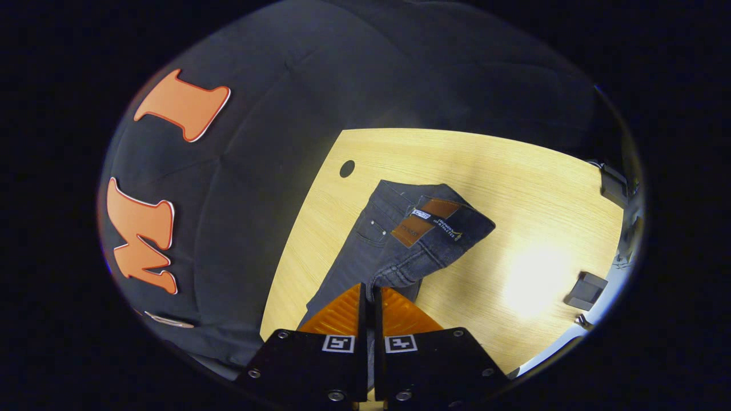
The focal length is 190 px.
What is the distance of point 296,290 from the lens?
0.484 meters

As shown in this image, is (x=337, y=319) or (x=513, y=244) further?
(x=513, y=244)

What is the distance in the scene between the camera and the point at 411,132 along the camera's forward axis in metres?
0.398

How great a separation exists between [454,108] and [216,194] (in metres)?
0.904

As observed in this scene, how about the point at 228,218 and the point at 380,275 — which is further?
the point at 228,218

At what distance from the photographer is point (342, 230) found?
431 mm

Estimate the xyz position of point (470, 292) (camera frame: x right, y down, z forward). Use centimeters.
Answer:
(15.1, 13.6, 21.0)

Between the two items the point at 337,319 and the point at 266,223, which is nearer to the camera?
the point at 337,319

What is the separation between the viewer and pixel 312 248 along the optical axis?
0.488 metres

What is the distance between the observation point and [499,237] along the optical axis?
0.212 m

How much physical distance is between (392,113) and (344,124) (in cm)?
18.8

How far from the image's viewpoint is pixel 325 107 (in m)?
0.505

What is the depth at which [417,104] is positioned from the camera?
56.8 cm

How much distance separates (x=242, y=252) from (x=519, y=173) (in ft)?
2.513

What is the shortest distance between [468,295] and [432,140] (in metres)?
0.344

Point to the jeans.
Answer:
(400, 233)

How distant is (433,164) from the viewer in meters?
0.329

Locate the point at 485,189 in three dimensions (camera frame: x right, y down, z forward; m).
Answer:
(0.192, -0.037, 0.248)

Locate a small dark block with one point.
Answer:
(585,290)
